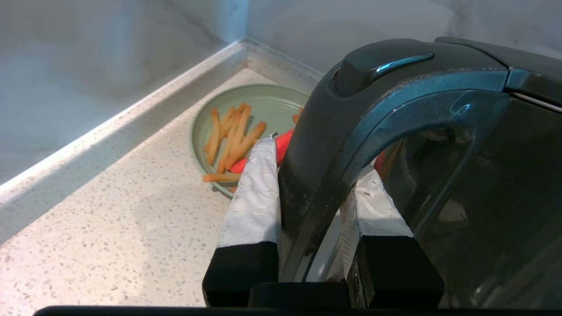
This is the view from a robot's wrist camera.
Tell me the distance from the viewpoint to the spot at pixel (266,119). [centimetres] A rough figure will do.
39 centimetres
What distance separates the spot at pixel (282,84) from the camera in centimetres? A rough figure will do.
45 centimetres
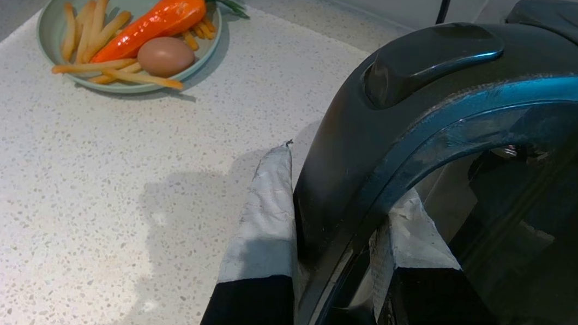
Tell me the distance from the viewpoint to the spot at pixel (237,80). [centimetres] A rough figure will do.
43 centimetres
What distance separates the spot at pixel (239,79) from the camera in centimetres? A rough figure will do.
43 centimetres
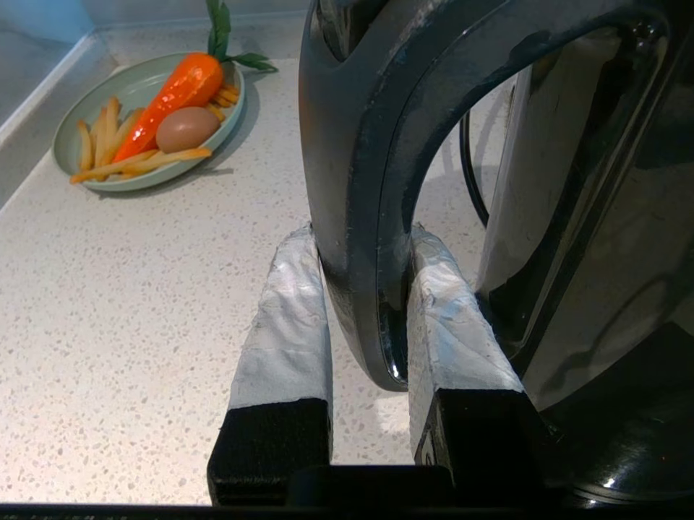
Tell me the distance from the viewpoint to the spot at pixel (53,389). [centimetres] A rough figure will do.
32 centimetres
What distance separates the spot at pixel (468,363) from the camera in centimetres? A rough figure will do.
9 centimetres
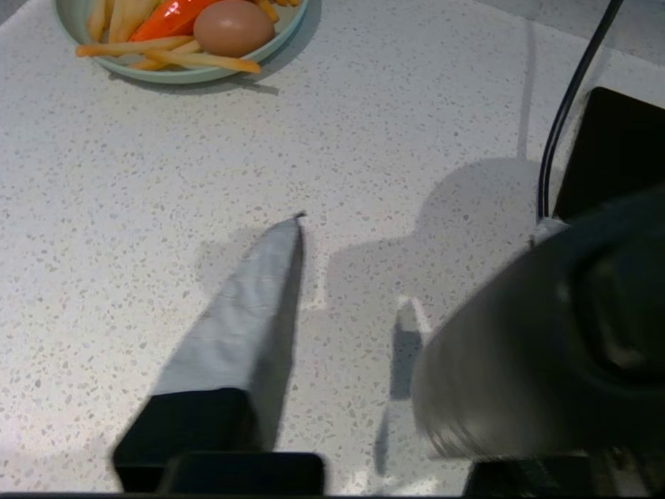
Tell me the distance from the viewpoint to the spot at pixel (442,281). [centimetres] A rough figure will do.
31 centimetres
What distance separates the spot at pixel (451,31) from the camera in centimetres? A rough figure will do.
41 centimetres
